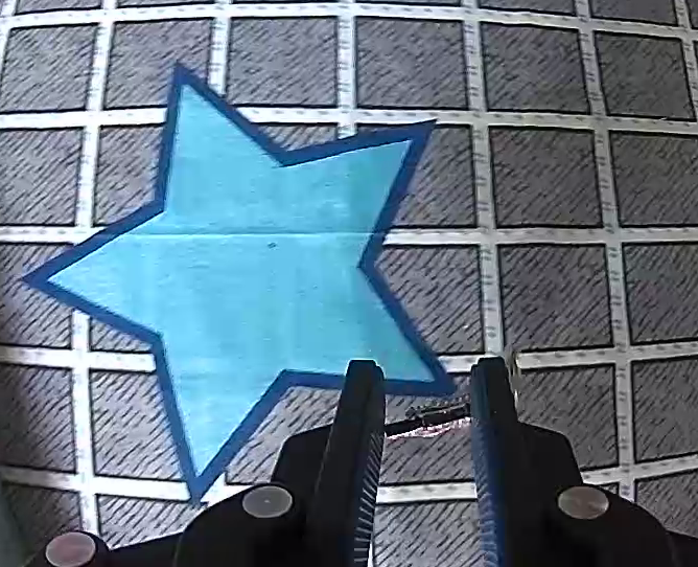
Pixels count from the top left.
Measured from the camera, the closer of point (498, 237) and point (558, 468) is point (558, 468).
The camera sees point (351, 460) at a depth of 0.094 meters.
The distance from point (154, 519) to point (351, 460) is 0.116 meters.
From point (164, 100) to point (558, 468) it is 0.165 meters.
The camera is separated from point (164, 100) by 0.198 meters.
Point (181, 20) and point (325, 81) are 0.056 meters apart.
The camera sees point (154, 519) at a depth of 0.182 meters.
